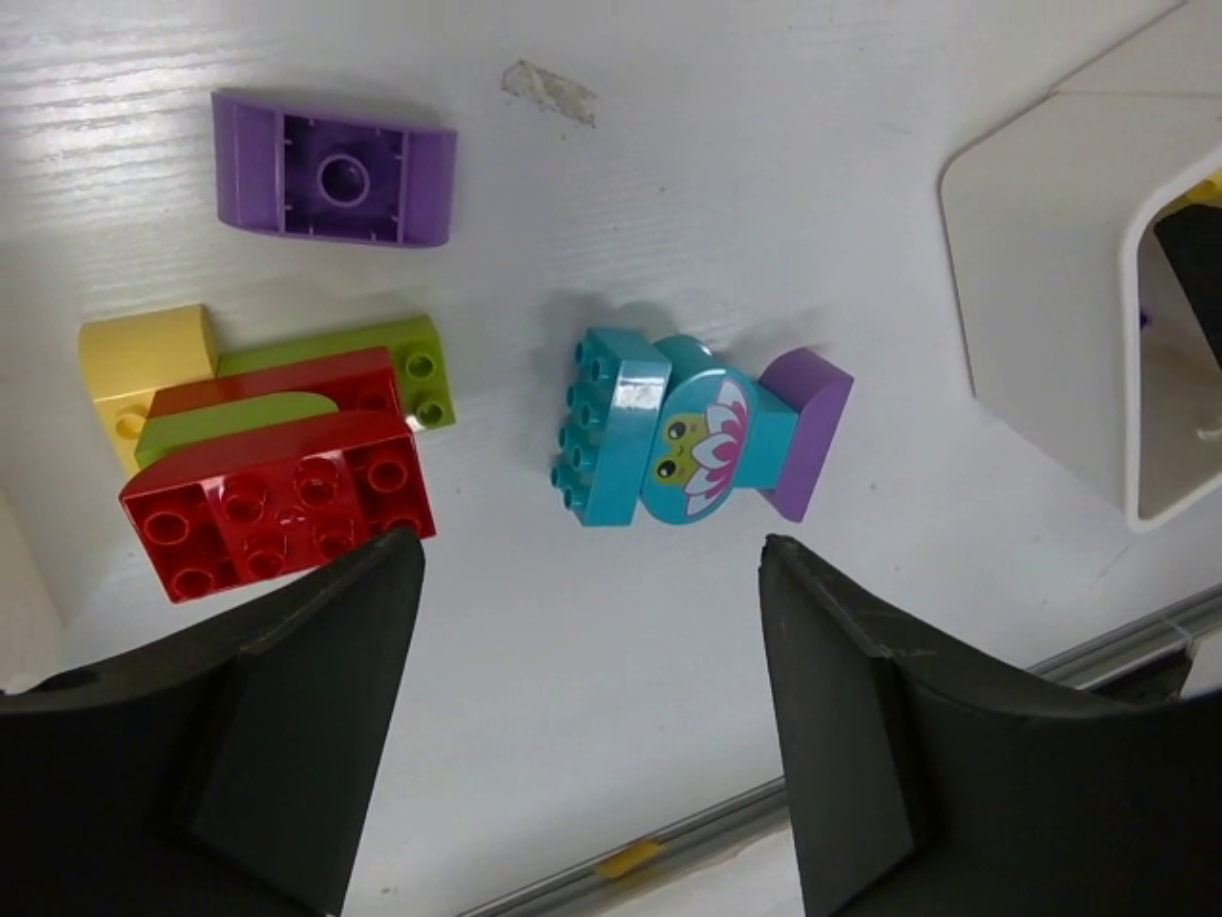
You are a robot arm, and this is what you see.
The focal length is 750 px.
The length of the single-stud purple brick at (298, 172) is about 60 mm.
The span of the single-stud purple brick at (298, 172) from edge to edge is 31 mm.
